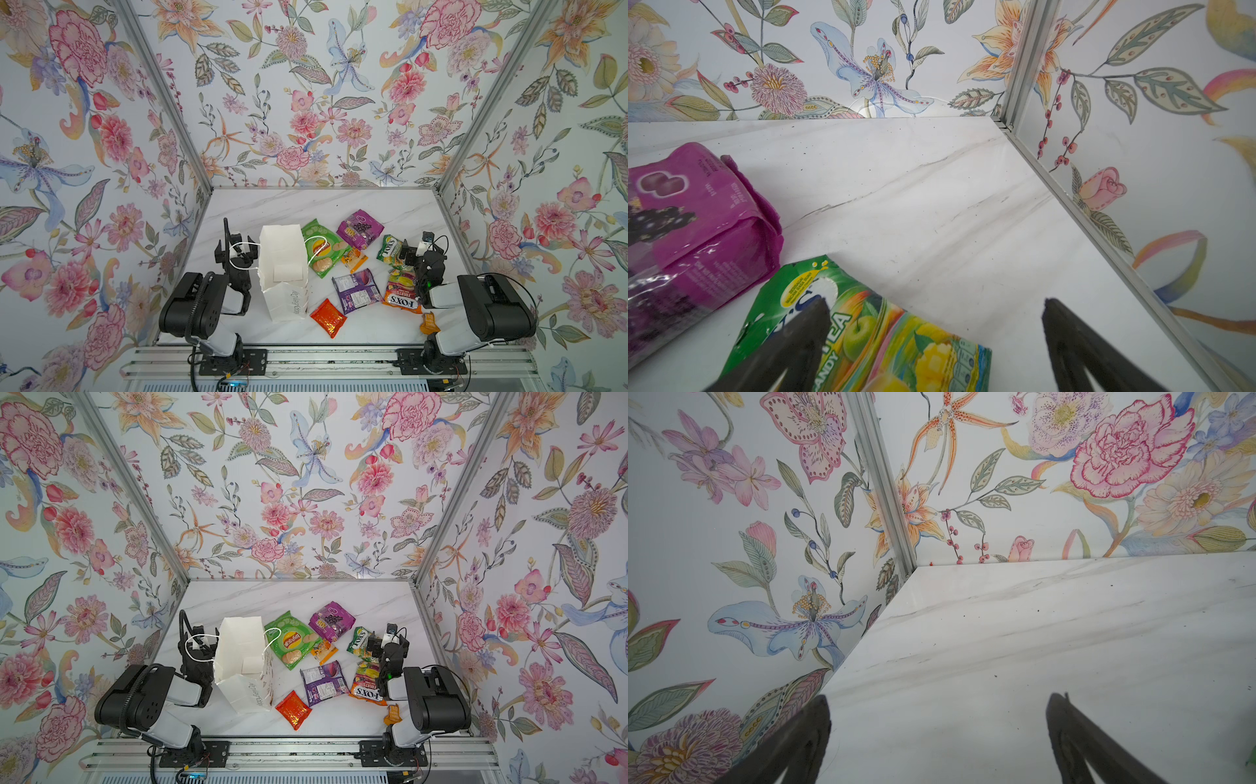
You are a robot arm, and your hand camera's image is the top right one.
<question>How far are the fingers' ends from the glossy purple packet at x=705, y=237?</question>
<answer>15.8 centimeters</answer>
